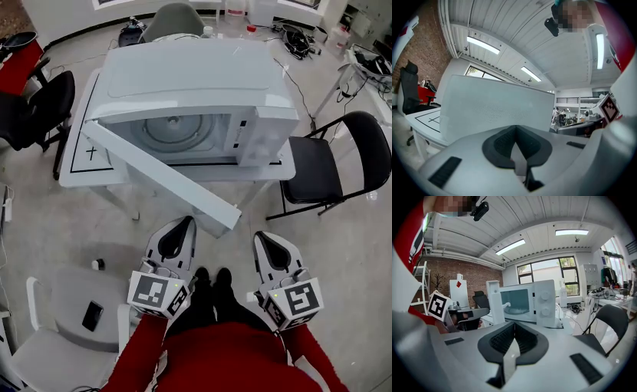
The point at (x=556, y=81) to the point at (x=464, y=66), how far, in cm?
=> 501 centimeters
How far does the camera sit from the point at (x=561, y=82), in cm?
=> 273 centimeters
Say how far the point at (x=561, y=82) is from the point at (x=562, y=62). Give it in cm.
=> 156 centimeters
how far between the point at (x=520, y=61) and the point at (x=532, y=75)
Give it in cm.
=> 83 centimeters
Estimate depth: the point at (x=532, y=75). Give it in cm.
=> 239 centimeters
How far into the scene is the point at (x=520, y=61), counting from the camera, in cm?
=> 221 centimeters
